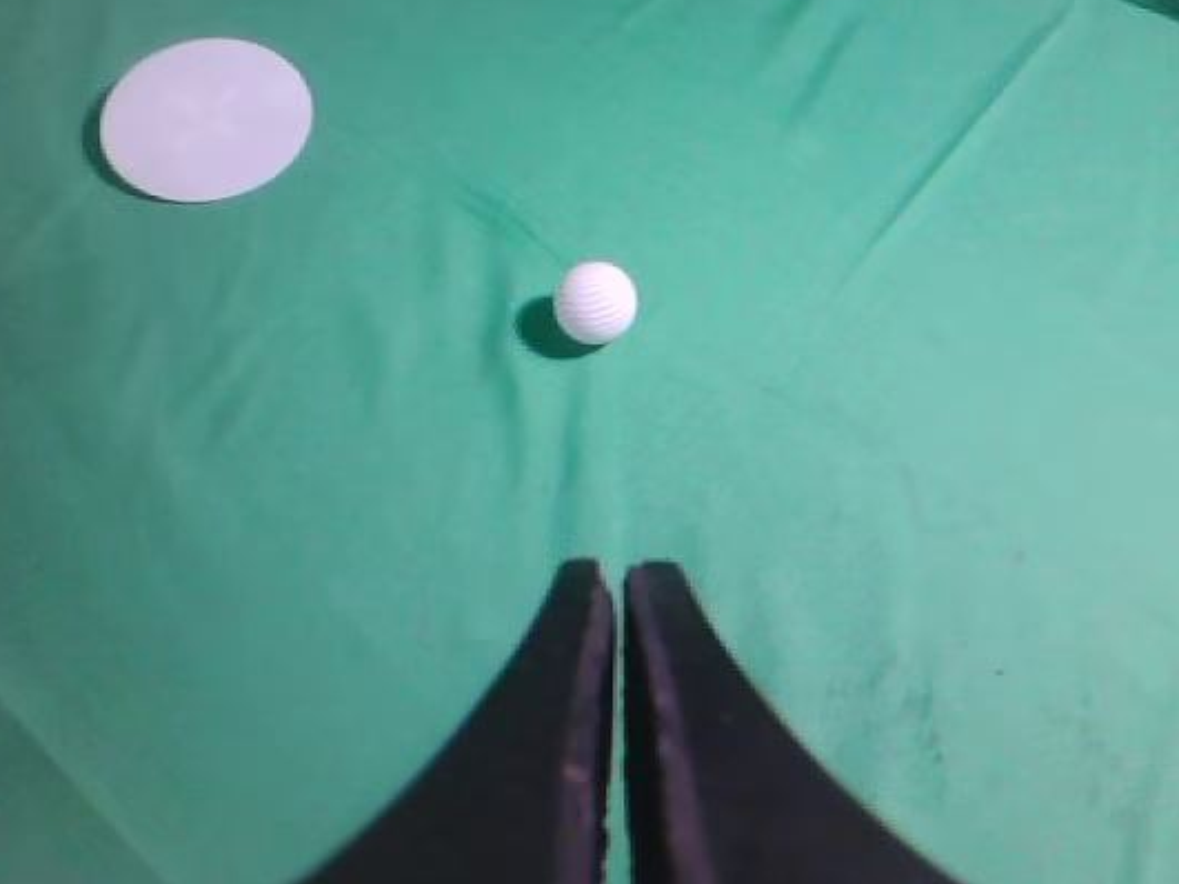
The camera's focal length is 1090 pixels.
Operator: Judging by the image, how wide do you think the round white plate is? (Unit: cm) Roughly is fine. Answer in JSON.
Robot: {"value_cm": 13}
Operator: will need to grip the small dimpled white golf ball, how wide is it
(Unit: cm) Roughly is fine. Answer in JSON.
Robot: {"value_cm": 4}
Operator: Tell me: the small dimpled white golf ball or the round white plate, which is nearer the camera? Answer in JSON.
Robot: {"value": "small dimpled white golf ball"}
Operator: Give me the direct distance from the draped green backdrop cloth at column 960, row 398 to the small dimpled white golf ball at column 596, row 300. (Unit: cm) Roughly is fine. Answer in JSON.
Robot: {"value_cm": 18}
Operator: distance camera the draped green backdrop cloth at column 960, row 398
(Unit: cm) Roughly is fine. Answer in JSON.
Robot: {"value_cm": 53}
